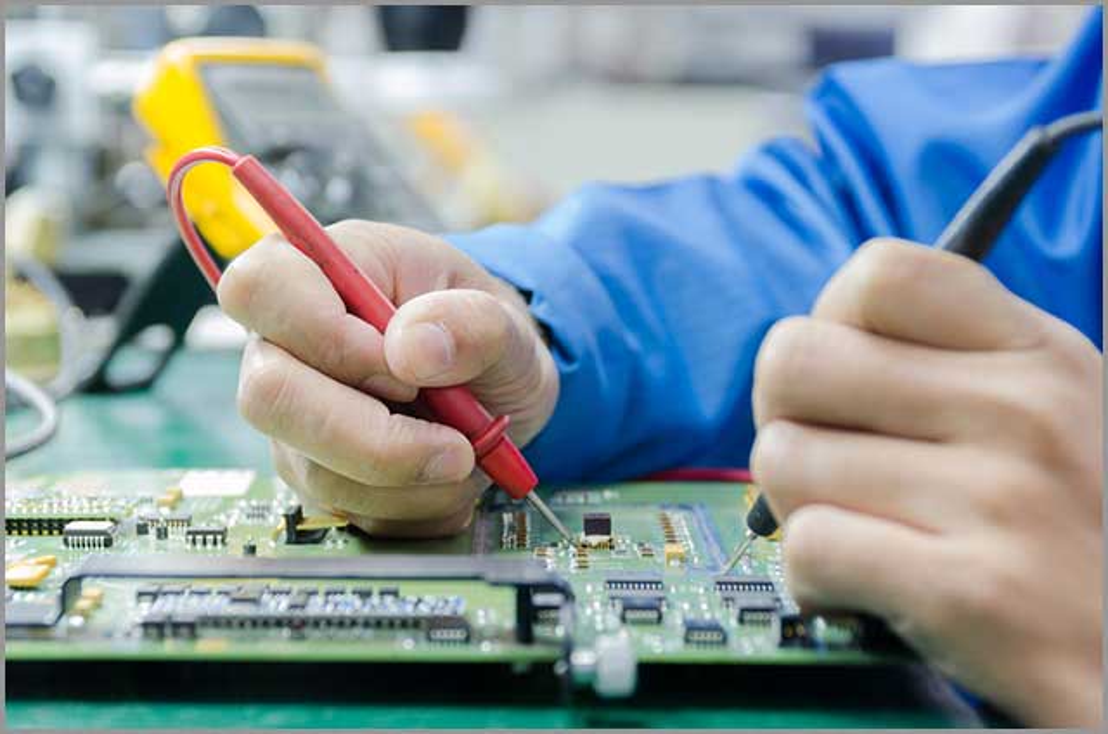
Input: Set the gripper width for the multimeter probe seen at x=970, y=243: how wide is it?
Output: 0.011 m.
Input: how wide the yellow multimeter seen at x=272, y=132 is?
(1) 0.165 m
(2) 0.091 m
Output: 2
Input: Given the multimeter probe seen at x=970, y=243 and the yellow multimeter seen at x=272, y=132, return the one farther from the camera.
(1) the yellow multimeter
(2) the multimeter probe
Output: 1
